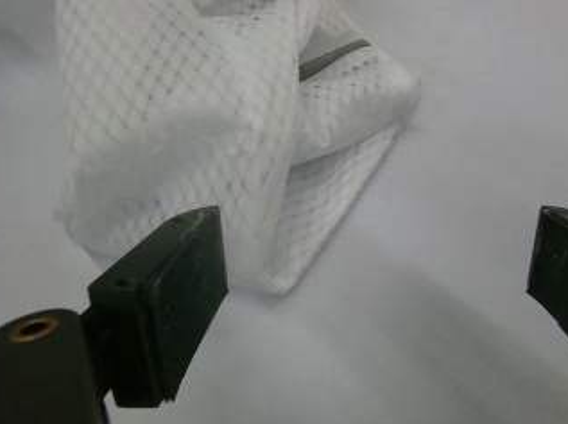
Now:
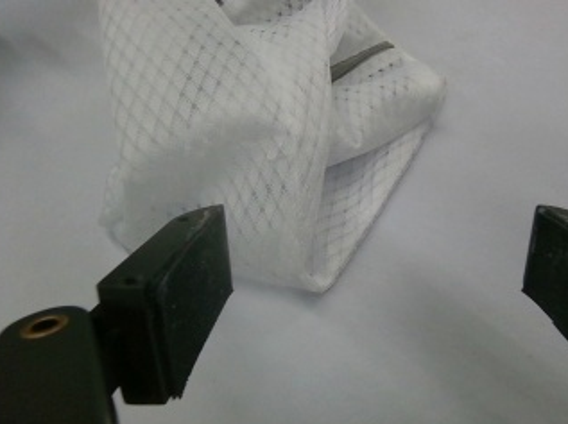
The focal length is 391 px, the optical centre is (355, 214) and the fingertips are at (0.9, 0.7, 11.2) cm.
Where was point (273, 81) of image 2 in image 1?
[236, 74]
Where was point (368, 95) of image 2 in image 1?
[338, 93]
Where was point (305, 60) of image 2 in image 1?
[272, 54]
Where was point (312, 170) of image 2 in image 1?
[274, 168]
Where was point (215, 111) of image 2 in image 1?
[173, 104]
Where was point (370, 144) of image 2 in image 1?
[338, 142]
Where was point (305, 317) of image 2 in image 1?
[264, 319]
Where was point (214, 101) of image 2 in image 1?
[171, 92]
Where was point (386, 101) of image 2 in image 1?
[356, 99]
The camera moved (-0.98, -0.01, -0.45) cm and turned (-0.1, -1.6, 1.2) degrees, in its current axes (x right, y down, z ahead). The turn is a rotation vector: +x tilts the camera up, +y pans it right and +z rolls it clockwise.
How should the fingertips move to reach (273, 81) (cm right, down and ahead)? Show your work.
Match in image 1: (236, 74)
Lens distortion: small
With the camera's turn undone = (236, 74) rotated by (0.1, 1.6, -1.2) degrees = (245, 77)
Parallax in x = 245 - 273 = -28 px
Pixels from centre = 245 - 355 = -110 px
Depth = (focal length * move right - pixels from centre * move ahead) / parallax = (391 * (-0.98) - (-110) * (-0.45)) / (-28) = (-383.18 - 49.5) / (-28) = -432.68 / (-28) = 15.5 cm
Right of the camera = (x - centre x) * depth / focal length = (273 - 355) * 15.5 / 391 = -3.3 cm
Down from the camera = (y - centre y) * depth / focal length = (81 - 214) * 15.5 / 391 = -5.3 cm
From the fingertips = (right, down, depth) - fingertips = (-3.3, -5.3, 15.5) - (0.9, 0.7, 11.2) = (-4.2, -6.0, 4.3) cm
Is that point where the fingertips would close? no
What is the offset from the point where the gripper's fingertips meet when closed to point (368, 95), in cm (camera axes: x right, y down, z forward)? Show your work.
Match in image 1: (338, 93)
Lens distortion: small
With the camera's turn undone = (338, 93) rotated by (0.1, 1.6, -1.2) degrees = (346, 93)
Parallax in x = 346 - 368 = -22 px
Pixels from centre = 346 - 355 = -9 px
Depth = (focal length * move right - pixels from centre * move ahead) / parallax = (391 * (-0.98) - (-9) * (-0.45)) / (-22) = (-383.18 - 4.05) / (-22) = -387.23 / (-22) = 17.6 cm
Right of the camera = (x - centre x) * depth / focal length = (368 - 355) * 17.6 / 391 = 0.6 cm
Down from the camera = (y - centre y) * depth / focal length = (95 - 214) * 17.6 / 391 = -5.4 cm
From the fingertips = (right, down, depth) - fingertips = (0.6, -5.4, 17.6) - (0.9, 0.7, 11.2) = (-0.3, -6.1, 6.4) cm
Is that point where the fingertips would close? no
